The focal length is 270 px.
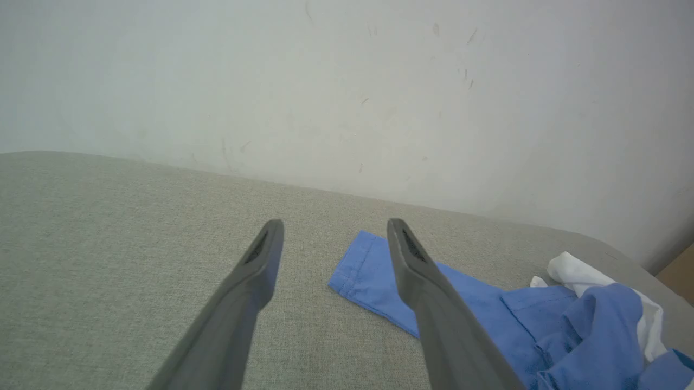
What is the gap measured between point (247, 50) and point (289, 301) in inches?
15.51

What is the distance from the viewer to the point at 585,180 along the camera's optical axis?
622 mm

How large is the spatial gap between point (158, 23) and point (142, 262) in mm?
381

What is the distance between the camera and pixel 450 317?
65 mm

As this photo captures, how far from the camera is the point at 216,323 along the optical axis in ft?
0.204

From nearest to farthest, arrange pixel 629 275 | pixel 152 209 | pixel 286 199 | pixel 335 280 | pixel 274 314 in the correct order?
pixel 274 314
pixel 335 280
pixel 152 209
pixel 286 199
pixel 629 275

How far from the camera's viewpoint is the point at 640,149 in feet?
1.934

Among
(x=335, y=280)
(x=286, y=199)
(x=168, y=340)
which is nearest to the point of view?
(x=168, y=340)

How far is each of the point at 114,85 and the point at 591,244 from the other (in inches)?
35.43

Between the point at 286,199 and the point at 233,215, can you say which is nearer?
the point at 233,215

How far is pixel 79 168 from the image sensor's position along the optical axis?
12.66 inches

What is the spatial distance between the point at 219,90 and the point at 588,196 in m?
0.863

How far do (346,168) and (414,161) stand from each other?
5.60 inches

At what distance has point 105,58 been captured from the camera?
410mm

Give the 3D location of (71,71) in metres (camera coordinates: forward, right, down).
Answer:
(0.414, -0.446, -0.195)

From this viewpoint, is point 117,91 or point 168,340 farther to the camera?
point 117,91

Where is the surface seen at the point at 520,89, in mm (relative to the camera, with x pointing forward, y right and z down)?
(493, 330, -188)

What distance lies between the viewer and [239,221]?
28.6 centimetres

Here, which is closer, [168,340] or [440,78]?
[168,340]

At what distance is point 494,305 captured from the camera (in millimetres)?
256

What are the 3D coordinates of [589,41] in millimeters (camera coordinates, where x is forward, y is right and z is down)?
(454, 439, -267)

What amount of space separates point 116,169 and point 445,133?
53.4 centimetres

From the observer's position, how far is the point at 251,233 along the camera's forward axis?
273mm
